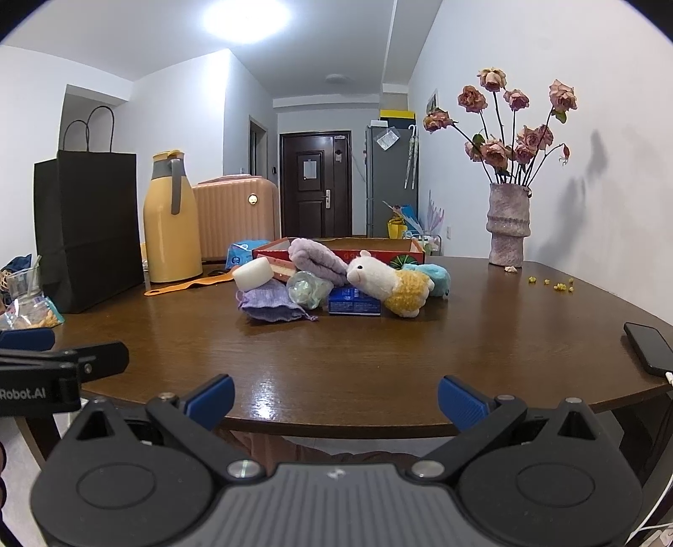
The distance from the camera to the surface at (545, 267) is 801 mm.
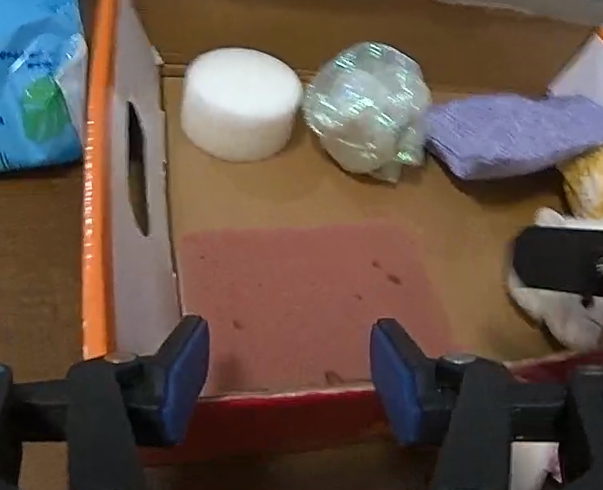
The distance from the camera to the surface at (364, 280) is 232 mm.
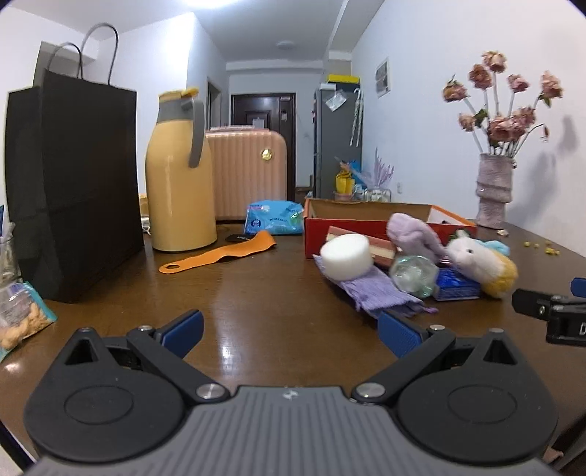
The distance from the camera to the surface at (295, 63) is 3991 mm.
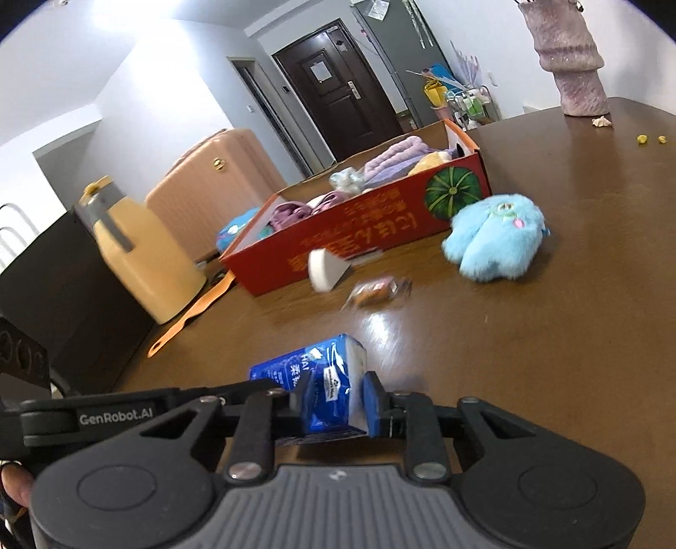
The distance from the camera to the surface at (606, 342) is 133 mm.
